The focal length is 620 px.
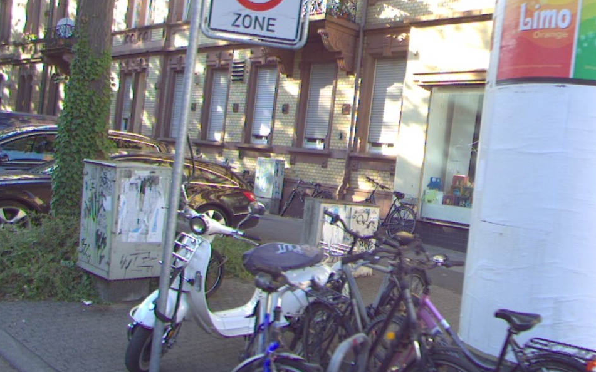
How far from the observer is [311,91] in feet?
53.0

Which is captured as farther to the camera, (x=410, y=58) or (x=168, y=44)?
(x=168, y=44)

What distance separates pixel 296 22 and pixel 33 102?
96.2 feet

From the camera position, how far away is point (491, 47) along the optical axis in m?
4.18

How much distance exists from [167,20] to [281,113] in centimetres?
705

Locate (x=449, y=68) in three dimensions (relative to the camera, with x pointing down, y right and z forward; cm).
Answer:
(-227, 304, 1212)

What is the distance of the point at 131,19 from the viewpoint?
2399cm

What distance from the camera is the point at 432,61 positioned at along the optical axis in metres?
12.5

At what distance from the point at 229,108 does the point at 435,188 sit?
7.93m

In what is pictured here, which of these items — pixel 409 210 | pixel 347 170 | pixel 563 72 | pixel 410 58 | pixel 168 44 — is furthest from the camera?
pixel 168 44

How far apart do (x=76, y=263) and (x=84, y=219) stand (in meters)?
0.56

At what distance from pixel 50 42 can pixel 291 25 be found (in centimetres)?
2573

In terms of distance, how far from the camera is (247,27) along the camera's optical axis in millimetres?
4026

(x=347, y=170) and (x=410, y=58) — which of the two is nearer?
(x=410, y=58)

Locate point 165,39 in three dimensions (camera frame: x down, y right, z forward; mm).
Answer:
(-4647, -4213, 21632)

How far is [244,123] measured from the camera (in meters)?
18.0

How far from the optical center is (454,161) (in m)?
12.6

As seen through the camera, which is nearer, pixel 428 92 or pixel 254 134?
pixel 428 92

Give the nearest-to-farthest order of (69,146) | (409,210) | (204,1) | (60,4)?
(204,1) → (69,146) → (409,210) → (60,4)

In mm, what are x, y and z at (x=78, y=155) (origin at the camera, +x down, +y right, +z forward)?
(-335, -2426, 7618)

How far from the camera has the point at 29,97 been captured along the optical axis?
105ft

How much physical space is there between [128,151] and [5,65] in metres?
27.1

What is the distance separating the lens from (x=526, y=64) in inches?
150
